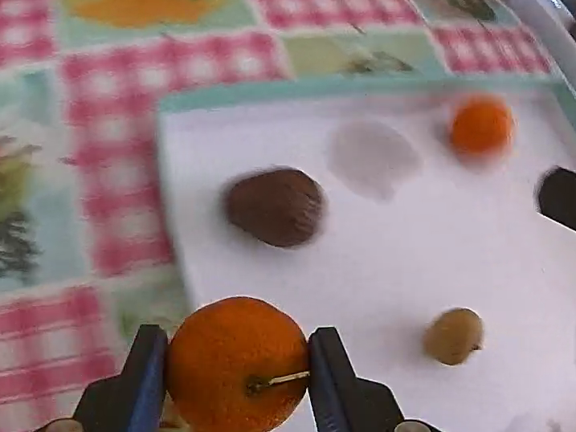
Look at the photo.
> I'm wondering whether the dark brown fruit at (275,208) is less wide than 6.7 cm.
yes
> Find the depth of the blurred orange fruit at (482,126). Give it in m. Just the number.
0.254
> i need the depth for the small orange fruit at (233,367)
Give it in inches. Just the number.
4.2
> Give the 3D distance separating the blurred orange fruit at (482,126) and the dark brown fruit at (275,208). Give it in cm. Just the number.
14.2
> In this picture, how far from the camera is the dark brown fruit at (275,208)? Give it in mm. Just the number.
206
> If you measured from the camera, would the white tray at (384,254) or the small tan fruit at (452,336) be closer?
small tan fruit
